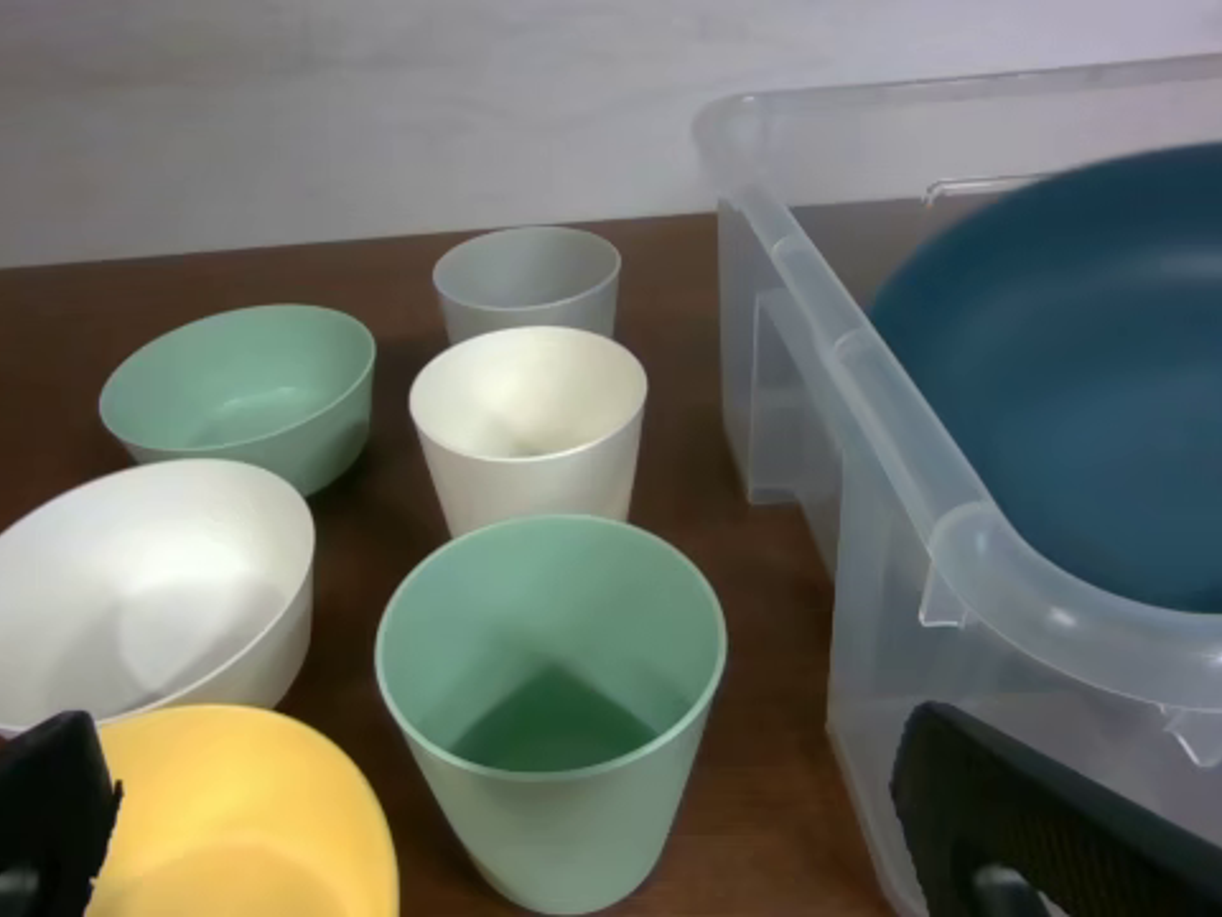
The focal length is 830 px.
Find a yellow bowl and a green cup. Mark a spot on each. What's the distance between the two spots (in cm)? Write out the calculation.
Yellow bowl: at (250, 836), depth ≈ 23.3 cm
Green cup: at (551, 627), depth ≈ 23.2 cm
Offset across the image ≈ 10.4 cm
Depth offset = 23.3 - 23.2 = 0.1 cm
Straight-line distance = sqrt(offset across the image^2 + depth offset^2) = sqrt(10.4^2 + 0.1^2) = 10.4 cm
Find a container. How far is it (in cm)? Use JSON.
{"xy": [1162, 696], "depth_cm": 10.7}
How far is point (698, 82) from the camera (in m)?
0.533
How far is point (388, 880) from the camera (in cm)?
18.0
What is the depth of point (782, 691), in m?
0.264
